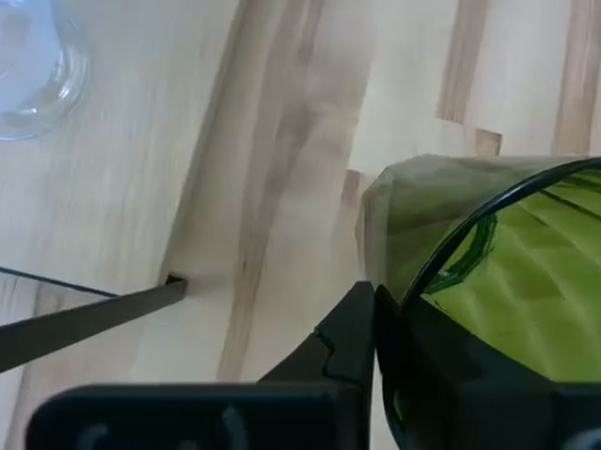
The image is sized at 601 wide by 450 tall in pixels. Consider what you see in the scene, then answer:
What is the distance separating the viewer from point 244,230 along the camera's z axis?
0.257m

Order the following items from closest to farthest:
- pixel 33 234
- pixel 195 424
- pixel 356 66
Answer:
pixel 195 424 < pixel 33 234 < pixel 356 66

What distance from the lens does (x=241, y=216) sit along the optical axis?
25.8 cm

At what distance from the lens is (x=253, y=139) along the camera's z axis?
26.4 centimetres

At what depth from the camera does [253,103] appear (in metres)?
0.267

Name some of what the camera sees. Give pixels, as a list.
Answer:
- thin black frame bar (63, 320)

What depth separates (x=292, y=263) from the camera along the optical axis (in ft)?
0.835

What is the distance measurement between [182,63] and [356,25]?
12.3cm

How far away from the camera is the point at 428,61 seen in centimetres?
27.2

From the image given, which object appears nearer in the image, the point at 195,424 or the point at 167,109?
the point at 195,424

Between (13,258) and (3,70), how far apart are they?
9.7 centimetres

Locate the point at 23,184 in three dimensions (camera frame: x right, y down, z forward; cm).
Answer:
(-13.7, -2.0, 21.5)

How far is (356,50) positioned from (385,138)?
0.209ft

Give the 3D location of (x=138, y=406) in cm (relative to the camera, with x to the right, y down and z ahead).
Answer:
(-1.4, 1.6, 3.6)

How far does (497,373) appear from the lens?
5.7 centimetres

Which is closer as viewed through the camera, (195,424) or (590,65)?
(195,424)

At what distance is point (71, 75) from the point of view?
223 millimetres

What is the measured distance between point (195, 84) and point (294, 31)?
0.090 m
